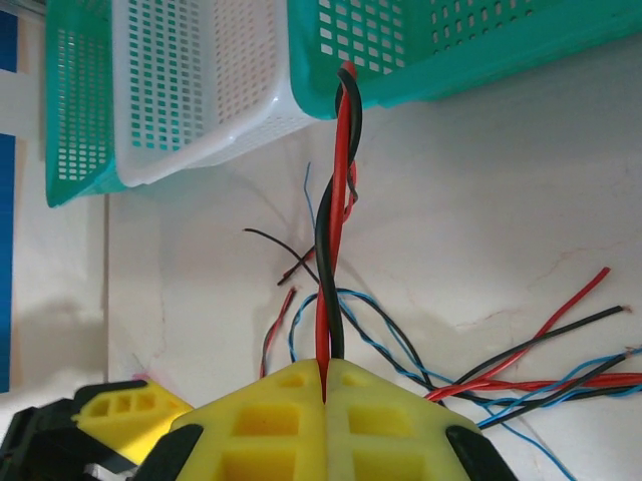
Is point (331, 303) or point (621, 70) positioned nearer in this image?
point (331, 303)

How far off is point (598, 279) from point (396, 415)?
0.20 m

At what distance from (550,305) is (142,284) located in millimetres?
546

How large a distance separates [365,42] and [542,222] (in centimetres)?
16.6

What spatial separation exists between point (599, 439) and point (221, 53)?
499 millimetres

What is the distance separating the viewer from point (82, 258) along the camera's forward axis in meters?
0.71

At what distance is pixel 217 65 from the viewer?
0.47 metres

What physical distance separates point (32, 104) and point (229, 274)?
0.52 meters

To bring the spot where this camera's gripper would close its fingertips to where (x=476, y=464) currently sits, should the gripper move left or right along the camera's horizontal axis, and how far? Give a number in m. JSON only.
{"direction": "right", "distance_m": 0.021}

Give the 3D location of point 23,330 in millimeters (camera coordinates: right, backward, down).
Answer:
(-483, -638, 147)

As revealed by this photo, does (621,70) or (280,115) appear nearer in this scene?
(621,70)

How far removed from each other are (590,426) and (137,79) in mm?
500

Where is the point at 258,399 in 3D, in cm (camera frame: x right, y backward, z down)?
(-1.1, -7.2, 2.9)

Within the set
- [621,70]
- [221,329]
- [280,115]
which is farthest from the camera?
[221,329]

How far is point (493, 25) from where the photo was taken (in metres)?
0.26

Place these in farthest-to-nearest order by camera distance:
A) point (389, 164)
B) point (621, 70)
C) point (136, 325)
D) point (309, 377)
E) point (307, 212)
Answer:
1. point (136, 325)
2. point (307, 212)
3. point (389, 164)
4. point (621, 70)
5. point (309, 377)

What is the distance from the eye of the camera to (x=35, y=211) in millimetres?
662

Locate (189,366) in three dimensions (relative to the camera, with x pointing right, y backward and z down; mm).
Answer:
(-167, -505, 162)

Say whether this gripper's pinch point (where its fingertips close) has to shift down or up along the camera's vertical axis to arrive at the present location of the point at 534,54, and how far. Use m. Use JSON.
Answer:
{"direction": "up", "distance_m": 0.108}

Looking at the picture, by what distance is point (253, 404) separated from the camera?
0.07 metres

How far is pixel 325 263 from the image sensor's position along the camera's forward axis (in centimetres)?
9.4

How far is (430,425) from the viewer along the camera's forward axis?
64mm

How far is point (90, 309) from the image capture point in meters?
0.72

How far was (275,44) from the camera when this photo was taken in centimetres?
25.7

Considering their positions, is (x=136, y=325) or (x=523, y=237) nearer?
(x=523, y=237)

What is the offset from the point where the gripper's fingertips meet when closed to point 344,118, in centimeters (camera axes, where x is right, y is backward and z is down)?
(0.5, -0.1, -6.3)

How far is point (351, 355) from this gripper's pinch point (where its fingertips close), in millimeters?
249
